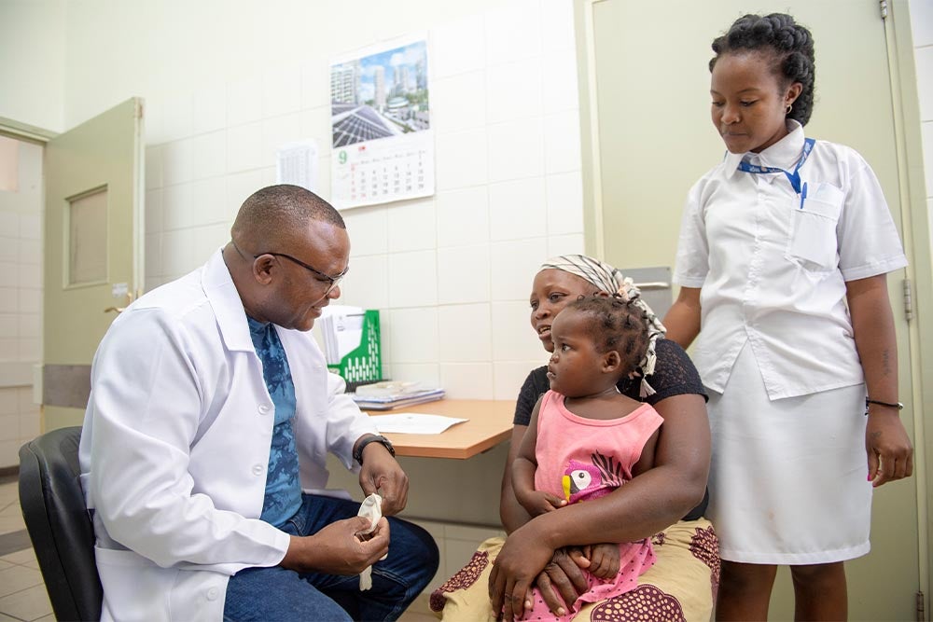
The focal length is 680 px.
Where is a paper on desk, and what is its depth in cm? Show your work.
Location: (414, 423)
Edge pixels: (372, 421), (468, 420)
Size in pixels = √((468 - 372)² + (421 - 420)²) = 96 px
Real size ≈ 21.9 cm
Distance from the camera = focal length × real size / size in pixels = 680 × 21.9 / 96 = 155.1 cm
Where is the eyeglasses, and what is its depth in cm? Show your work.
Location: (300, 263)
Edge pixels: (230, 241), (341, 280)
Size in pixels = √((341 - 230)² + (280 - 241)²) = 118 px
Real size ≈ 19.6 cm
Distance from the camera = focal length × real size / size in pixels = 680 × 19.6 / 118 = 112.9 cm
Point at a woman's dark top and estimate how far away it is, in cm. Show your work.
Location: (661, 382)
Edge pixels: (520, 392), (704, 390)
Size in pixels = √((704 - 520)² + (392 - 390)²) = 184 px
Real size ≈ 31.4 cm
Distance from the camera = focal length × real size / size in pixels = 680 × 31.4 / 184 = 116.0 cm
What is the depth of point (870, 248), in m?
1.161
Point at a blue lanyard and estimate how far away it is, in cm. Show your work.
Location: (789, 174)
Edge pixels: (739, 170), (806, 160)
Size in pixels = √((806 - 739)² + (170 - 160)²) = 68 px
Real size ≈ 12.2 cm
Distance from the camera = focal length × real size / size in pixels = 680 × 12.2 / 68 = 122.0 cm
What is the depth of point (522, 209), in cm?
193.9
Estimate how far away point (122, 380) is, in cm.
92.8
